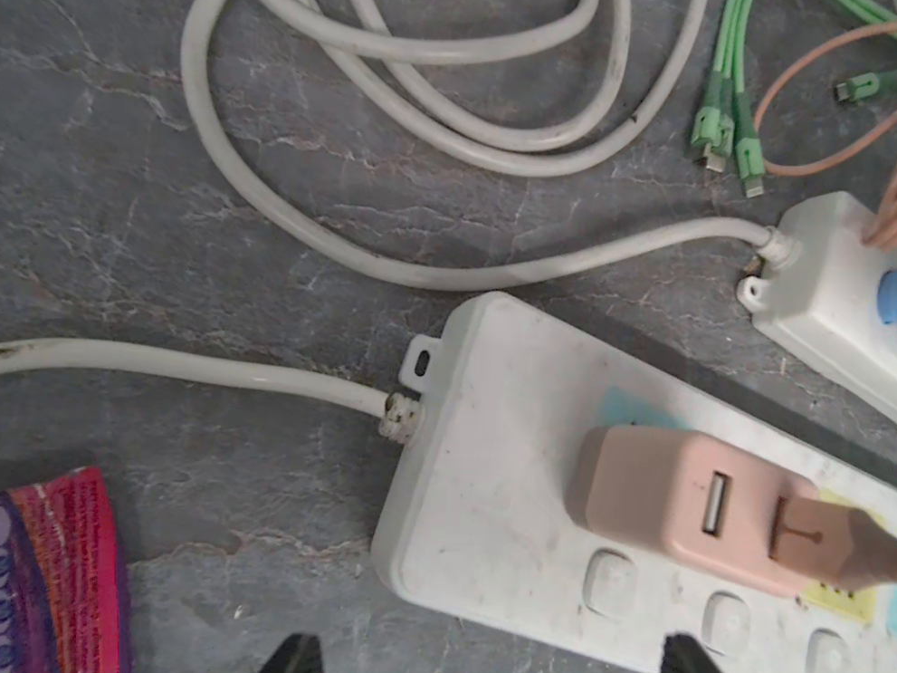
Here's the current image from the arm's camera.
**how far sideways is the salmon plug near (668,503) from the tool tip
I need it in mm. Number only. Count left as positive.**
-39

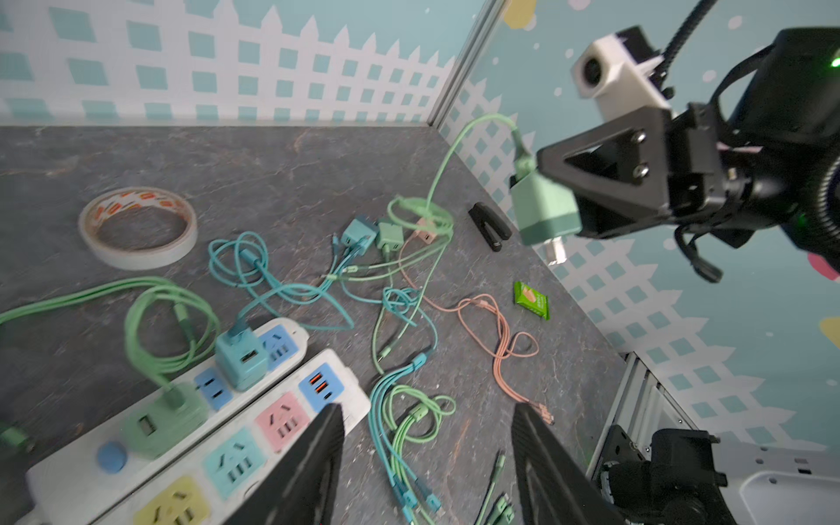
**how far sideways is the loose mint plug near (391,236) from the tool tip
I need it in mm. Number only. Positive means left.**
+50

